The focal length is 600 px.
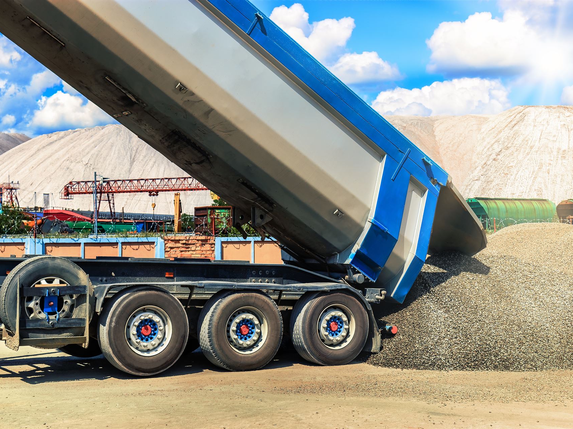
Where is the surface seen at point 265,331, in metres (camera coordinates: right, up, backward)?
(-0.26, -1.48, -7.55)

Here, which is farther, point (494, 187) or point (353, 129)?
point (494, 187)

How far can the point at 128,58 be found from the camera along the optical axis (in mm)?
6350

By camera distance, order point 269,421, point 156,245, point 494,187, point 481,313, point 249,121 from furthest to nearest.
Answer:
point 494,187 > point 156,245 > point 481,313 > point 249,121 > point 269,421

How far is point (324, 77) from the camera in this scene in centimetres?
744

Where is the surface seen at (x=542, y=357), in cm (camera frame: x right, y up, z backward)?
(331, -184, -771)

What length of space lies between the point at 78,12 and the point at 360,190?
395cm

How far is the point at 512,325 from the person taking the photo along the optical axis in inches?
325

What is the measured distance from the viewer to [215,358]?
7.18m

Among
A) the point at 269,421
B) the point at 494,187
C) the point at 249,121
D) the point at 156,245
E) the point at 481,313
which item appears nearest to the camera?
the point at 269,421

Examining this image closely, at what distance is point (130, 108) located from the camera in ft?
22.9

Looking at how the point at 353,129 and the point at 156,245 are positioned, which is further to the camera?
the point at 156,245

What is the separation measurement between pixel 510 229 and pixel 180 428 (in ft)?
45.8

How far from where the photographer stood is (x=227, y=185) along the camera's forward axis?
7.97m

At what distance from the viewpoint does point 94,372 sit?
7306mm

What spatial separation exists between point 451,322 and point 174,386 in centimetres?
395

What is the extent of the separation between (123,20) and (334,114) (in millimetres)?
2774

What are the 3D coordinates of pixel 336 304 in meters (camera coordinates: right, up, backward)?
(0.67, -1.20, -7.98)

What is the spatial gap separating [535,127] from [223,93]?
77991mm

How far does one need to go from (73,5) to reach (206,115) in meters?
1.76

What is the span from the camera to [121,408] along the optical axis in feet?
17.9

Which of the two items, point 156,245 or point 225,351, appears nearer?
point 225,351

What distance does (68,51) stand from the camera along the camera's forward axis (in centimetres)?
632
